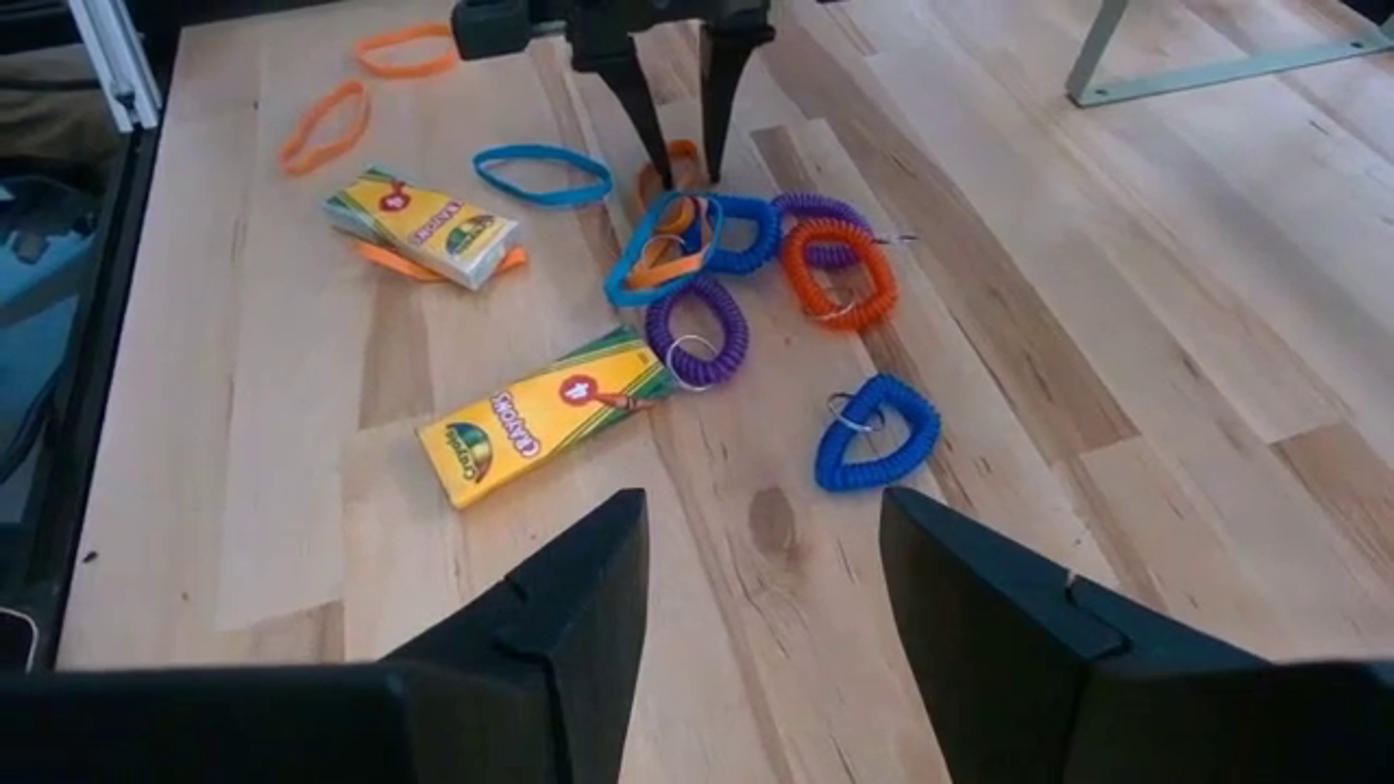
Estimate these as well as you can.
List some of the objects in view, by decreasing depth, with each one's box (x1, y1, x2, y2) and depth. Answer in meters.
orange rubber band: [279, 81, 370, 176], 0.381 m
blue rubber band: [473, 144, 612, 207], 0.354 m
purple coiled wristband: [773, 192, 871, 270], 0.345 m
yellow crayon box: [325, 168, 521, 290], 0.326 m
orange rubber band: [355, 242, 529, 283], 0.324 m
blue rubber band: [603, 192, 723, 307], 0.320 m
orange rubber band: [625, 198, 714, 290], 0.318 m
orange rubber band: [780, 220, 897, 331], 0.312 m
purple coiled wristband: [645, 274, 749, 388], 0.295 m
yellow crayon box: [418, 327, 675, 507], 0.267 m
blue rubber band: [815, 375, 941, 492], 0.265 m

